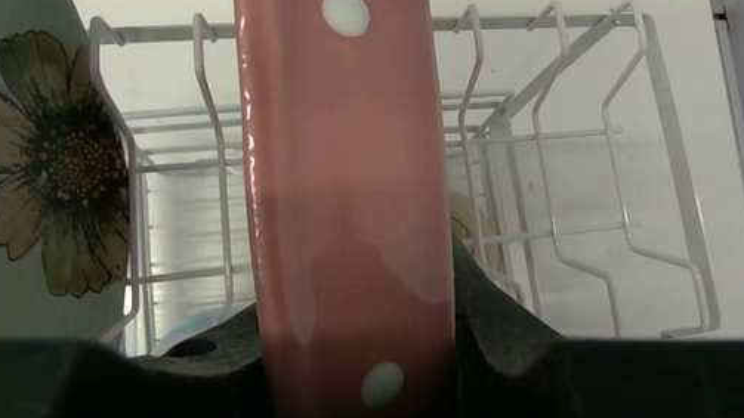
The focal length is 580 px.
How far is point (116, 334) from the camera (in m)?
0.217
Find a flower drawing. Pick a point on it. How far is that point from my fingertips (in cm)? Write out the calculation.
Where the fingertips would meet: at (399, 243), depth ≈ 14.9 cm
Flower drawing: at (45, 136), depth ≈ 21.0 cm
Ahead = object depth - fingertip depth = 21.0 - 14.9 = 6.1 cm
Right of the fingertips ≈ -13.2 cm
Down from the fingertips ≈ -3.1 cm
Total distance = sqrt(ahead^2 + right^2 + down^2) = sqrt(6.1^2 + (-13.2)^2 + (-3.1)^2) = 14.9 cm
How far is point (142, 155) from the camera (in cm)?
44.6
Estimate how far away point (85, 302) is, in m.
0.217
